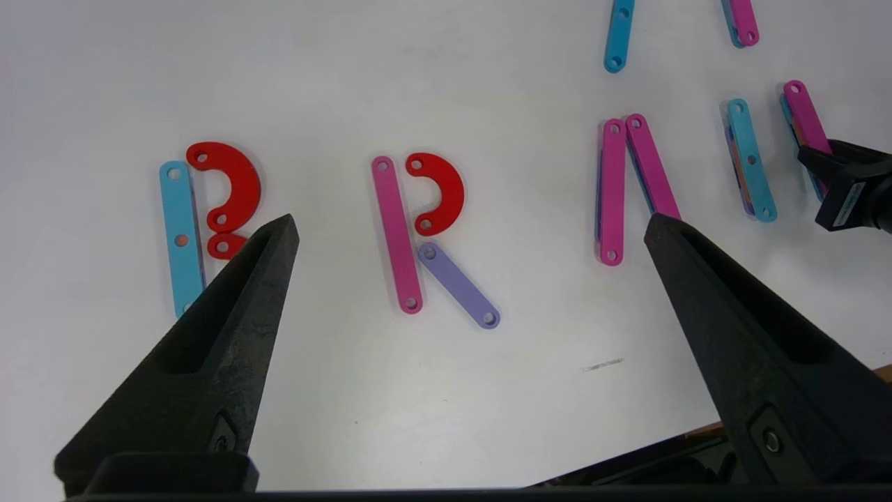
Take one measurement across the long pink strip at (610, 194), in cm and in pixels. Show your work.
True span: about 13.0 cm
Opposite edges: (609, 265), (613, 119)
Span in the image = sqrt((613 - 609)^2 + (265 - 119)^2) = 146 px
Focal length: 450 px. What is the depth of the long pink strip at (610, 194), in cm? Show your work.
Distance = focal length * true span / span in the image = 450 * 13.0 / 146 = 40.1 cm
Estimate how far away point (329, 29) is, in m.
0.379
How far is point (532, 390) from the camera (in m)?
0.364
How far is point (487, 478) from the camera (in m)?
0.350
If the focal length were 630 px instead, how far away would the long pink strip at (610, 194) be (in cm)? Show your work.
Distance = focal length * true span / span in the image = 630 * 13.0 / 146 = 56.1 cm
